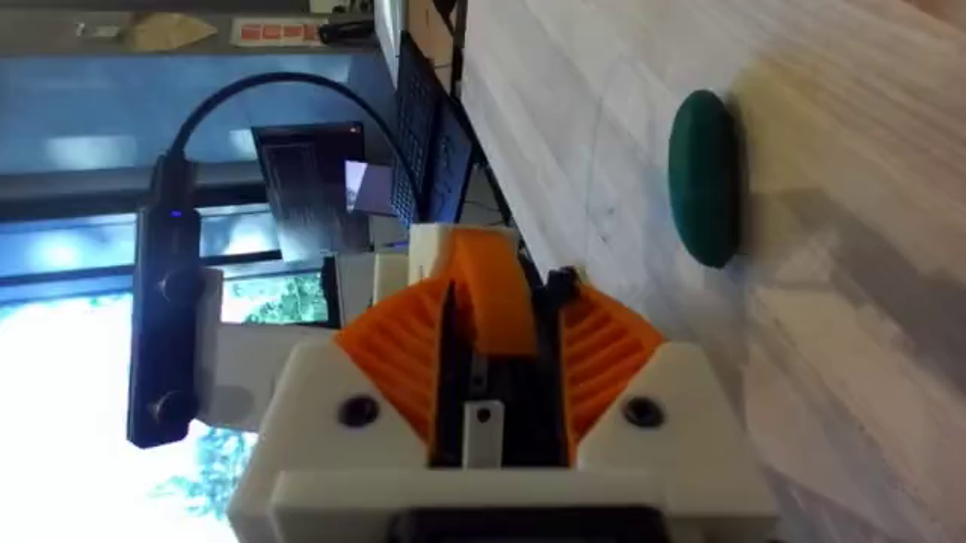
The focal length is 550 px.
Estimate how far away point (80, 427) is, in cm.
291.1
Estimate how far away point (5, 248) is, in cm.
277.4
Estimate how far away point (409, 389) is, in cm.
14.7
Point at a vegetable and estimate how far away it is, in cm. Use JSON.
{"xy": [705, 178], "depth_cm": 27.5}
